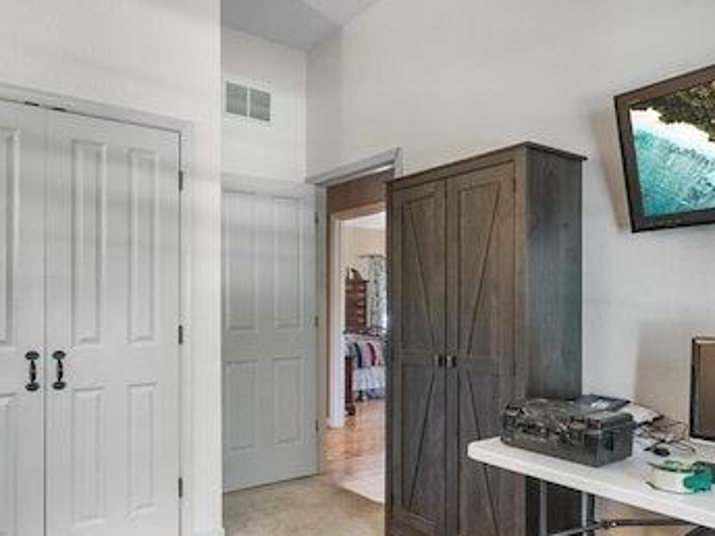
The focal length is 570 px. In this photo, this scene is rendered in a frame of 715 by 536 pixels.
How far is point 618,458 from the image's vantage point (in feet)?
6.65

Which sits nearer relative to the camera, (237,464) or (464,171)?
(464,171)

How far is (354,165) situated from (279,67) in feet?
3.33

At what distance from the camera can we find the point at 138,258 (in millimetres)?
2730

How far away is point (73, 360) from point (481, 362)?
1.88 metres

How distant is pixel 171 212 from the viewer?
286cm

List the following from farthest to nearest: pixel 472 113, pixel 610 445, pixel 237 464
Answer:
pixel 237 464 → pixel 472 113 → pixel 610 445

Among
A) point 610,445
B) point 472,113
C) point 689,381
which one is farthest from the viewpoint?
point 472,113

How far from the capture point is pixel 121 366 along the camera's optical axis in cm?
264

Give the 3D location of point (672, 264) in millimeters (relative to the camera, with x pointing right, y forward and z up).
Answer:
(1241, 2449, 0)

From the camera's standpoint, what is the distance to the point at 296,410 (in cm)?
415

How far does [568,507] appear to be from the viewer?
2549 millimetres

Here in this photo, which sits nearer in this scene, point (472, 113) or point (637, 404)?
point (637, 404)

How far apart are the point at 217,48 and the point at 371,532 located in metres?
2.82

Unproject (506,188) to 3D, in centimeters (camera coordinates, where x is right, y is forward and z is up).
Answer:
(61, 252, 33)

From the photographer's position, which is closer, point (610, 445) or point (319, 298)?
point (610, 445)

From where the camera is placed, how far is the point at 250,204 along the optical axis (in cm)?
401

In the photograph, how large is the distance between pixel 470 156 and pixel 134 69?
1742mm

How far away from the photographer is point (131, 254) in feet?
8.89

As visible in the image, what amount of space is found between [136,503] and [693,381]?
2.44 meters

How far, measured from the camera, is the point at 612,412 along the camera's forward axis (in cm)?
212

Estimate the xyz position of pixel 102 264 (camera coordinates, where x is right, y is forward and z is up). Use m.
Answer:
(-1.24, 2.61, 0.01)

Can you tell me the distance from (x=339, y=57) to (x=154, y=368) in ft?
8.44
